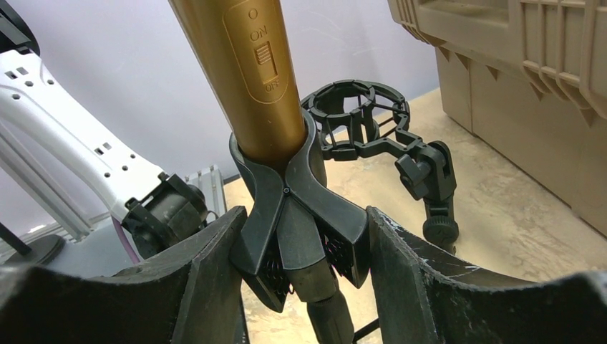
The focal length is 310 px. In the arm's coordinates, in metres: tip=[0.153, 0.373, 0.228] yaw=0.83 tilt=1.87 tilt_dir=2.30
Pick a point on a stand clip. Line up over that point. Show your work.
Stand clip: at (283, 188)
Spot straight below the gripper: (305, 231)
Error right in the image ~ -0.002 m
Error up in the image ~ -0.003 m
Image right, in the arm's axes = (cos(yaw), sin(yaw)) = (cos(0.83), sin(0.83)) = (0.675, 0.738)
Image up, in the arm's axes = (-sin(yaw), cos(yaw)) = (-0.738, 0.675)
Move = error right * image right + error up * image up = -0.002 * (0.675, 0.738) + (-0.003) * (-0.738, 0.675) = (0.001, -0.004) m
Goal = tip + move = (0.153, 0.373) + (0.001, -0.004) = (0.154, 0.369) m
Distance to move = sqrt(0.001**2 + (-0.004)**2) = 0.004 m
Lined up to begin with (within 0.02 m)? 0.004 < 0.02, so yes
